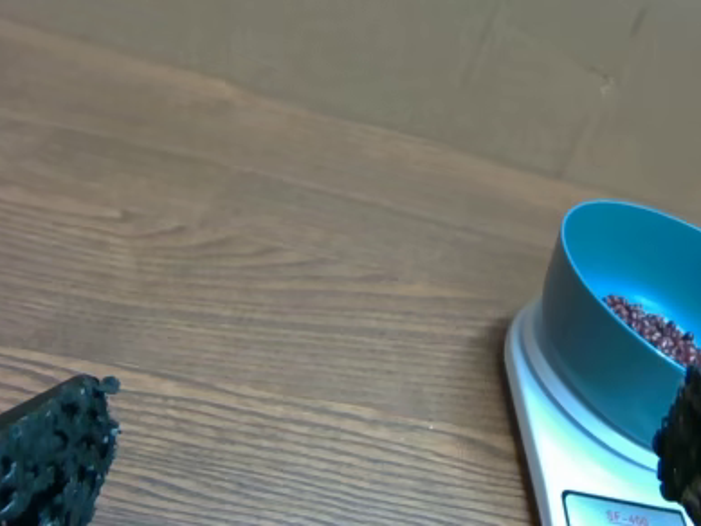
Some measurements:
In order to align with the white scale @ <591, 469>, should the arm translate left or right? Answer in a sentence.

With the gripper as reference, the white scale @ <591, 469> sits to the right.

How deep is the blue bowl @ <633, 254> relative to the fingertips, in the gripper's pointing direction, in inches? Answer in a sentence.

Depth-wise, along the approach, the blue bowl @ <633, 254> lies in front of the fingers by 10.6 inches.

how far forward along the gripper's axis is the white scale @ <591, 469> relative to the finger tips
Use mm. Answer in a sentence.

Looking down the gripper's axis, the fingertips are behind the white scale @ <591, 469> by 135 millimeters.

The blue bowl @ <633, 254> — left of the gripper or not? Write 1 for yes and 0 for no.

0

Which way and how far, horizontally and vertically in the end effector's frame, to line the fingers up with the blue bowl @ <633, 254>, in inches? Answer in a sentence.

Aligning the claw with the blue bowl @ <633, 254> in the gripper's own frame takes 6.2 inches right and 5.2 inches down.

